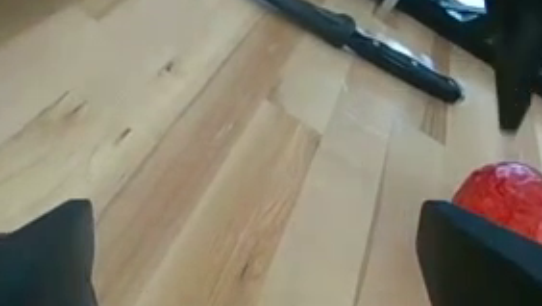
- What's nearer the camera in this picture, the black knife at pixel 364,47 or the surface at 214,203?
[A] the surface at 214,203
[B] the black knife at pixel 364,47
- A
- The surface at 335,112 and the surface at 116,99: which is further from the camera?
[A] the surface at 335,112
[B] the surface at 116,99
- A
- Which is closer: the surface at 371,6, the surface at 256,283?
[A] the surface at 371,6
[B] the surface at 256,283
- B
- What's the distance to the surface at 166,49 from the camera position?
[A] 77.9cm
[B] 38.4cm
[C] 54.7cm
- B
